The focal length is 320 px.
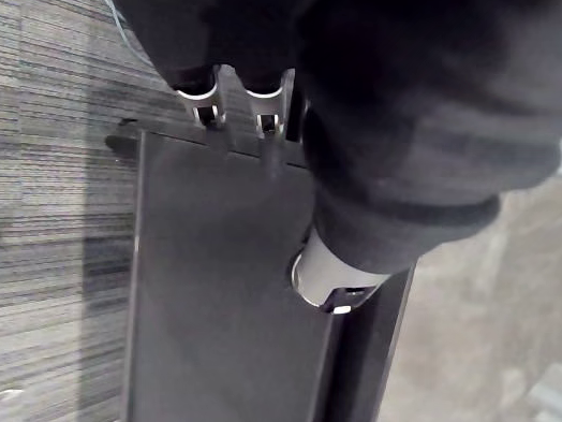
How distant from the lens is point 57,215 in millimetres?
574

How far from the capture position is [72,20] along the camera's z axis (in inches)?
20.11

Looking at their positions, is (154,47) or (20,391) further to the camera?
(20,391)

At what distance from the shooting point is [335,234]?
0.278 ft

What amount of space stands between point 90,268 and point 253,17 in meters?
0.668

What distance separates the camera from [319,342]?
0.200 metres

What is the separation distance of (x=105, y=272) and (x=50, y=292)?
0.279 feet

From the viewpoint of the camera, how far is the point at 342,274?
10.7 cm

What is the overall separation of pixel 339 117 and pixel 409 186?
0.020m

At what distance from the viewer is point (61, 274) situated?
1.978 feet

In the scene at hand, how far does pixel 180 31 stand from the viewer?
0.271ft

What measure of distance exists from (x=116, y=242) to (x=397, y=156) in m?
0.679

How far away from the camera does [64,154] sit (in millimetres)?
556

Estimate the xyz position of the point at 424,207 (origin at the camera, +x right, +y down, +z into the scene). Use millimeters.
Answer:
(31, -1, 68)

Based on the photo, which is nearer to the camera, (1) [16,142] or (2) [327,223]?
(2) [327,223]

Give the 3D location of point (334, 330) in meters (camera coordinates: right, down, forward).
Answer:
(0.032, 0.071, 0.190)

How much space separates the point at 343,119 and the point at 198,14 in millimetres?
45

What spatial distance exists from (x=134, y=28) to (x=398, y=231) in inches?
3.23

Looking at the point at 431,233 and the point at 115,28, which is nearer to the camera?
the point at 431,233

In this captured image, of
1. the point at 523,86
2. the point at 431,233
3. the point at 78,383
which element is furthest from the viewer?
the point at 78,383

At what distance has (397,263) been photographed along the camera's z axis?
87 millimetres

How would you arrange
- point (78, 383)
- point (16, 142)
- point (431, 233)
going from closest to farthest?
point (431, 233) < point (16, 142) < point (78, 383)

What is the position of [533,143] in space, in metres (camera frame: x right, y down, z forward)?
(0.047, -0.013, 0.055)
